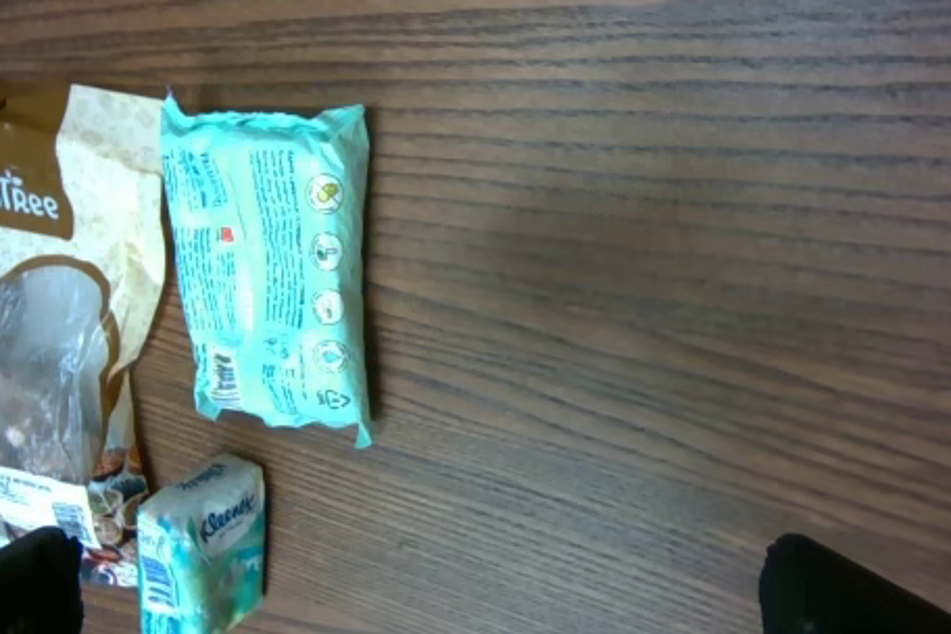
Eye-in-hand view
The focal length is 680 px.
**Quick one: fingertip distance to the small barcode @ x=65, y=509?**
0.263 metres

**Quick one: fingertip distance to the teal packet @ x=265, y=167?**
0.166 metres

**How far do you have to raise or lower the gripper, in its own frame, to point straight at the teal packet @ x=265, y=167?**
up 0.023 metres

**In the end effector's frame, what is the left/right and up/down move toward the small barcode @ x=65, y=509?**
left 0.165 metres, then down 0.128 metres

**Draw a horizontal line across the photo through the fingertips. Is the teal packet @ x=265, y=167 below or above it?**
above

